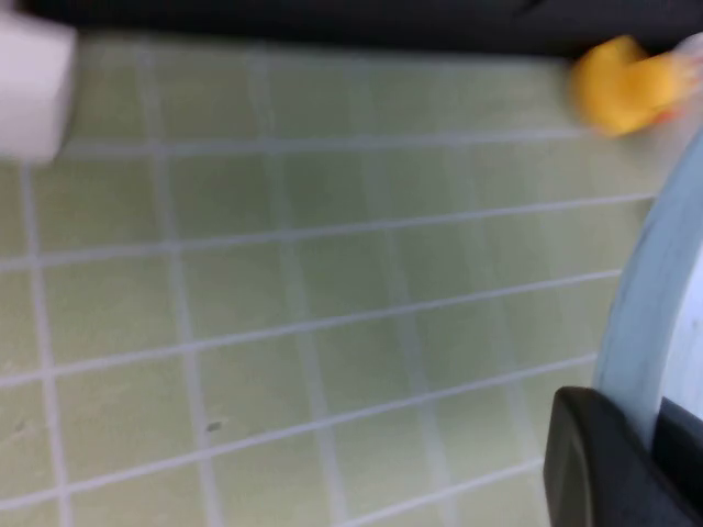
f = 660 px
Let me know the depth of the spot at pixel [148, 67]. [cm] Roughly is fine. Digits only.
30
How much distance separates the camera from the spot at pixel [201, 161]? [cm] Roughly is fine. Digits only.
30
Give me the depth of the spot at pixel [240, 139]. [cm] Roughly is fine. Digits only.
31
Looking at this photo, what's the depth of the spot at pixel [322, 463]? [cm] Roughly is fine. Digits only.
28
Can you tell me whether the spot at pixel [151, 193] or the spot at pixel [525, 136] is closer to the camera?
spot at pixel [151, 193]
